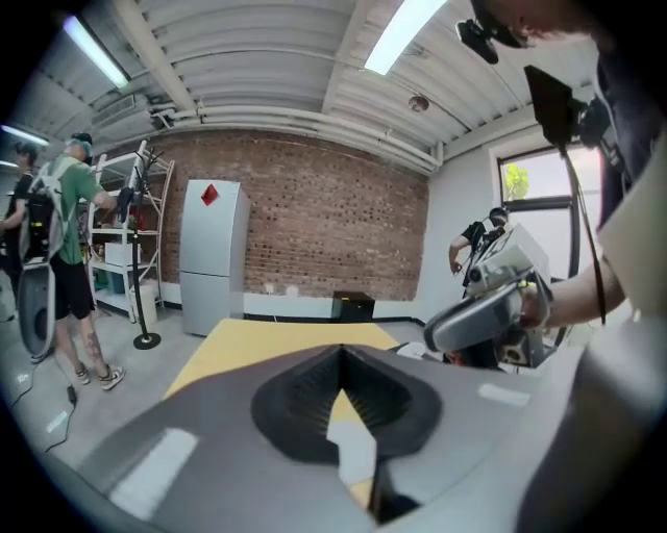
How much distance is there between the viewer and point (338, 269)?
2.050m

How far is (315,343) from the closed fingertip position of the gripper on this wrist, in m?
0.389

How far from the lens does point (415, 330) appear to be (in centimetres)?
211.0

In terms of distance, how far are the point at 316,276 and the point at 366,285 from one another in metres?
0.715

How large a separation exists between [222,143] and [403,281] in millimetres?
3232

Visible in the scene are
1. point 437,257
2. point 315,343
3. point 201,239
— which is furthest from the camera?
point 437,257

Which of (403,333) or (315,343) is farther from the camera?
(403,333)

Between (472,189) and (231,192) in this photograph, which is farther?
(472,189)

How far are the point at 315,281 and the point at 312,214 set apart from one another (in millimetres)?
844

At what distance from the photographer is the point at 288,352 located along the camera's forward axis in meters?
0.379

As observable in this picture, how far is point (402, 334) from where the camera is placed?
6.461 ft

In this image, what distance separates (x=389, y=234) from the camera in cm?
217.4

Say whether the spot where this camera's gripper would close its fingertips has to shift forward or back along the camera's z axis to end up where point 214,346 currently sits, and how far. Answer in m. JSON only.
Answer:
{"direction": "forward", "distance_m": 0.211}

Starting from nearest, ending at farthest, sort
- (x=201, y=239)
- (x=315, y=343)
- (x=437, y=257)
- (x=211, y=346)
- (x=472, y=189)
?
(x=211, y=346), (x=315, y=343), (x=201, y=239), (x=472, y=189), (x=437, y=257)

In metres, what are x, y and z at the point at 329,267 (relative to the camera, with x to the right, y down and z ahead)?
(-0.111, 0.012, 2.020)

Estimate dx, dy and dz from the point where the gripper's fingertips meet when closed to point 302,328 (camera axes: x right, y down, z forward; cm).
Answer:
(-13.4, 16.7, 41.5)

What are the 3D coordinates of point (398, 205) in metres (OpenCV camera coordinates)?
(0.888, -0.897, 2.159)

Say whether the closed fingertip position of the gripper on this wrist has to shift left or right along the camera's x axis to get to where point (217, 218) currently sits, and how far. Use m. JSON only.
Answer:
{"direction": "left", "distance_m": 1.037}

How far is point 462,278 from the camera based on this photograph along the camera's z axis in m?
1.684

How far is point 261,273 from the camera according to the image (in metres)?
1.813

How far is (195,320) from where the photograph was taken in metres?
1.157

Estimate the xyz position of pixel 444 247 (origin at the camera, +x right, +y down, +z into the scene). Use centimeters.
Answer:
(150.4, -26.9, 198.4)

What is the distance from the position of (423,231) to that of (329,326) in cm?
237.5

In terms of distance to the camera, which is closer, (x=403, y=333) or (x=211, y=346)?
(x=211, y=346)

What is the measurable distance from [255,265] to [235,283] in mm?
438

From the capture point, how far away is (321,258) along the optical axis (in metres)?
1.979

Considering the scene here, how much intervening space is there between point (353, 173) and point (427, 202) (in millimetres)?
1325
